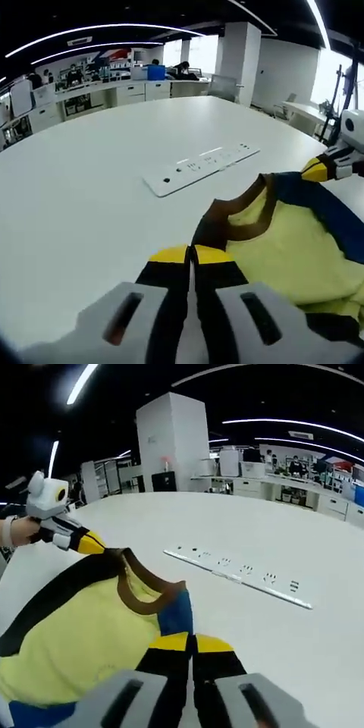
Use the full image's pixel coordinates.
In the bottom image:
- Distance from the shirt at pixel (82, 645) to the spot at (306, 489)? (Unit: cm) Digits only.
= 223
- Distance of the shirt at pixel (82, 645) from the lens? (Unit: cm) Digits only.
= 14
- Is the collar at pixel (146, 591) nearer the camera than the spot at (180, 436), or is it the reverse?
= collar at pixel (146, 591)
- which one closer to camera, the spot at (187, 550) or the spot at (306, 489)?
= spot at (187, 550)
